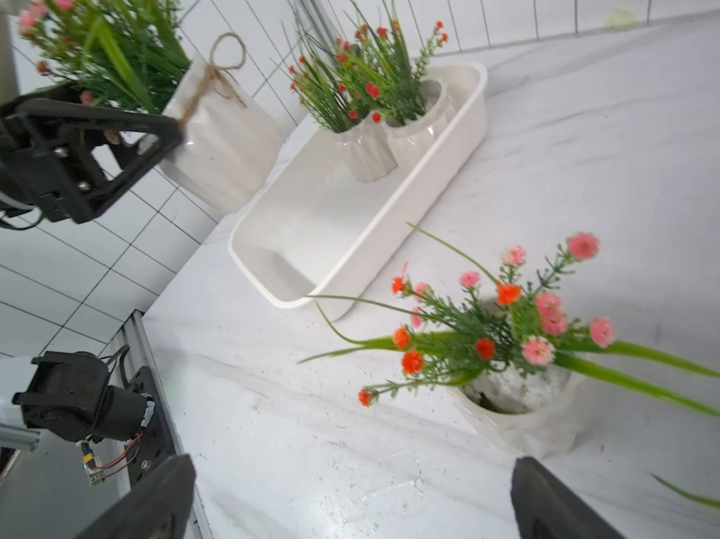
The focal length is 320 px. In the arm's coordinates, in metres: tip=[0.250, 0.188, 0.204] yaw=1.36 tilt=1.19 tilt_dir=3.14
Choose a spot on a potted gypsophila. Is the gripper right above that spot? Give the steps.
Potted gypsophila: at (504, 348)
Spot straight below the gripper: (480, 530)
Error right in the picture: about 0.048 m
Error up in the picture: about 0.060 m
Picture right, in the arm's axes = (cos(yaw), sin(yaw)) = (cos(1.36), sin(1.36)) = (0.209, 0.978)
Picture up, in the arm's axes = (-sin(yaw), cos(yaw)) = (-0.978, 0.209)
Move = error right * picture right + error up * picture up = 0.048 * (0.209, 0.978) + 0.060 * (-0.978, 0.209) = (-0.049, 0.059) m
New position = tip + move = (0.250, 0.188) + (-0.049, 0.059) = (0.201, 0.247) m
Distance to move = sqrt((-0.049)^2 + 0.059^2) = 0.077 m
Lined up (within 0.02 m)? 0.077 >= 0.02, so no
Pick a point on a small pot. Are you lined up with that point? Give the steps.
Small pot: at (410, 137)
Spot straight below the gripper: (480, 530)
Error right in the picture: about 0.019 m, after correcting for the viewing angle (in raw pixels, the point is left of the landing spot)
Error up in the picture: about 0.343 m
Picture right, in the arm's axes = (cos(yaw), sin(yaw)) = (cos(1.36), sin(1.36)) = (0.209, 0.978)
Picture up, in the arm's axes = (-sin(yaw), cos(yaw)) = (-0.978, 0.209)
Move = error right * picture right + error up * picture up = 0.019 * (0.209, 0.978) + 0.343 * (-0.978, 0.209) = (-0.331, 0.090) m
New position = tip + move = (0.250, 0.188) + (-0.331, 0.090) = (-0.081, 0.278) m
Distance to move = sqrt((-0.331)^2 + 0.090^2) = 0.343 m
Lined up (within 0.02 m)? 0.343 >= 0.02, so no
